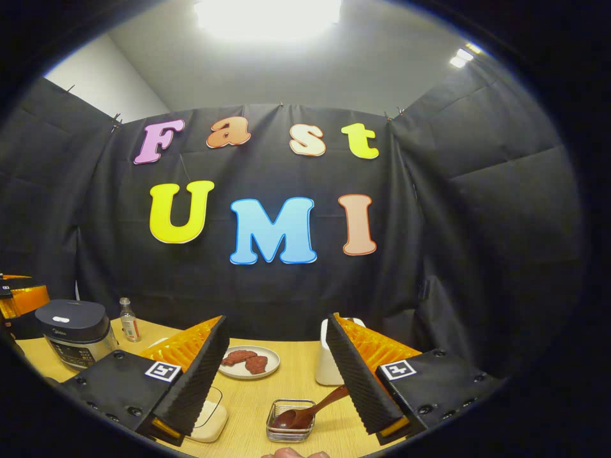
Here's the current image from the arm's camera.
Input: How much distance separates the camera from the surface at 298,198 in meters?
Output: around 0.829 meters
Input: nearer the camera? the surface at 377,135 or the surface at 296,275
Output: the surface at 296,275
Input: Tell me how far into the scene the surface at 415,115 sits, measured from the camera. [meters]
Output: around 0.910 meters
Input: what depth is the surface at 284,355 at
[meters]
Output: around 0.530 meters
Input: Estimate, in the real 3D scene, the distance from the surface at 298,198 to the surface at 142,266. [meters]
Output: around 0.743 meters
